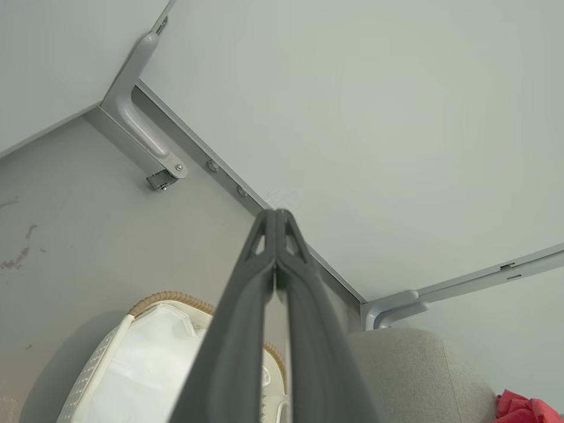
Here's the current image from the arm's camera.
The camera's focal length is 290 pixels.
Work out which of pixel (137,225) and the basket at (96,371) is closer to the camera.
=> the basket at (96,371)
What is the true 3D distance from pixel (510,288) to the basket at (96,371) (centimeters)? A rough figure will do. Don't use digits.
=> ninety-eight centimetres
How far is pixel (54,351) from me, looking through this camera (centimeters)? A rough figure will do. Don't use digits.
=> thirty-eight centimetres
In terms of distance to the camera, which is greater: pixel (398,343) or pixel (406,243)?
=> pixel (406,243)
